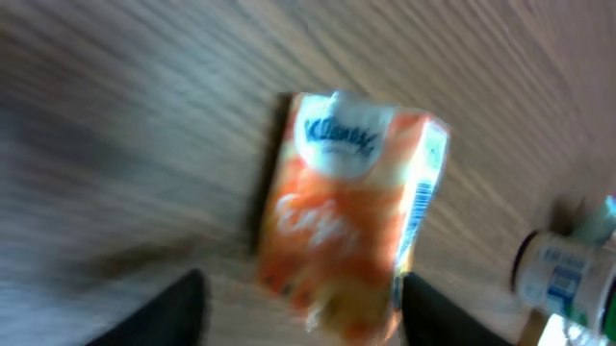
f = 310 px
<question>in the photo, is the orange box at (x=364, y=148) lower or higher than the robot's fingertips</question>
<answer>Higher</answer>
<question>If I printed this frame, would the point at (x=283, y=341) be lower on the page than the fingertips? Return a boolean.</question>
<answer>True</answer>
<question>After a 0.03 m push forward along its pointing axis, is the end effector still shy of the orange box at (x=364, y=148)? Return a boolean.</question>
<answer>False</answer>
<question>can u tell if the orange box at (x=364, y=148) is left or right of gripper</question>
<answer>right</answer>
